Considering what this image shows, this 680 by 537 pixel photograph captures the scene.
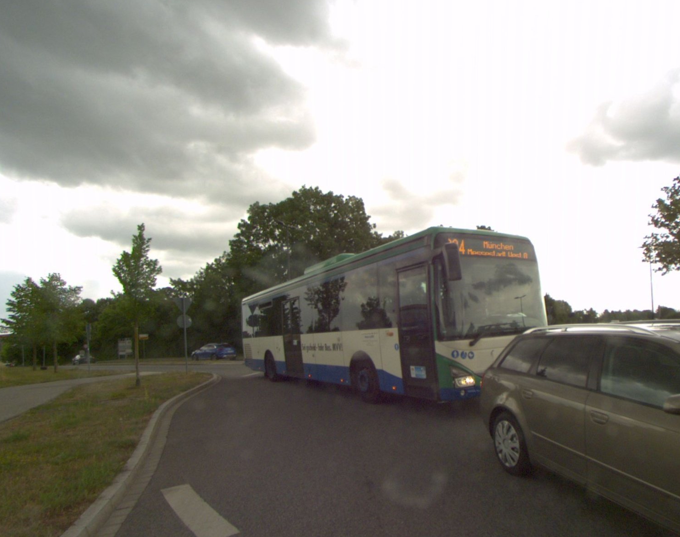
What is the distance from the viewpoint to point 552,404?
297cm

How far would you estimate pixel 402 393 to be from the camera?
6.68 m

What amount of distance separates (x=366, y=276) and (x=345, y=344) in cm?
167

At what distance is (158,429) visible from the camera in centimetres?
815

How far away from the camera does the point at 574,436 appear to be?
264cm

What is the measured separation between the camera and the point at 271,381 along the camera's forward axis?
518 inches

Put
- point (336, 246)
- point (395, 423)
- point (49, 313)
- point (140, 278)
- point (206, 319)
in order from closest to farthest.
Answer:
point (395, 423) < point (140, 278) < point (49, 313) < point (336, 246) < point (206, 319)

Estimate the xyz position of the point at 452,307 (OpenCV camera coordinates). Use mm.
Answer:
(2269, 769, 8081)

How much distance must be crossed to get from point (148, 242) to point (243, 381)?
222 inches

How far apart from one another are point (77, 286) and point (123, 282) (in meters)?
17.2

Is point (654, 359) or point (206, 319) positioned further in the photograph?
point (206, 319)

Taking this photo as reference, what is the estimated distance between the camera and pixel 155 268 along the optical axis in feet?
48.6

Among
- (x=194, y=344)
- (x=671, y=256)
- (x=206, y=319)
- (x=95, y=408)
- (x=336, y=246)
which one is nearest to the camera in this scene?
(x=95, y=408)

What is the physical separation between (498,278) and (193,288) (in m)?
55.8

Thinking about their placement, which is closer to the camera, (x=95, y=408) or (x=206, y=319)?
(x=95, y=408)

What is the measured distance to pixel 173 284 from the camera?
6915cm

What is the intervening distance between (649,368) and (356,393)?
6610mm

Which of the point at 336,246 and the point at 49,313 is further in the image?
the point at 336,246

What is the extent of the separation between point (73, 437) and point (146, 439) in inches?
57.2

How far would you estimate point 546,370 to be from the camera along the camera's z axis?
3325 mm

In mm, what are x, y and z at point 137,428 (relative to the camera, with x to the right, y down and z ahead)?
(-3568, 2891, 7702)

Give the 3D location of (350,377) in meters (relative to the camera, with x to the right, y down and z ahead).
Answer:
(0.24, 2.27, 8.50)

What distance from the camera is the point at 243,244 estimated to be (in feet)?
152
